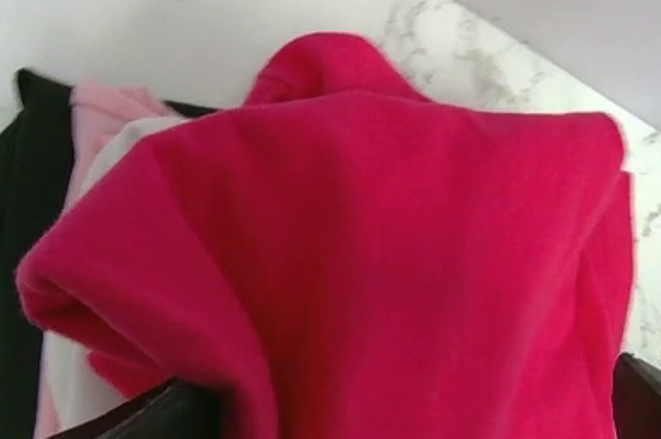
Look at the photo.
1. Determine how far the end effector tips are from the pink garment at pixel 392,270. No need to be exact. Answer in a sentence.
Measured from the fingertips, the pink garment at pixel 392,270 is 4 cm away.
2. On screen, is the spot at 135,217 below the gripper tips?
No.
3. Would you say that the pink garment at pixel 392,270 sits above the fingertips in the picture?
Yes.
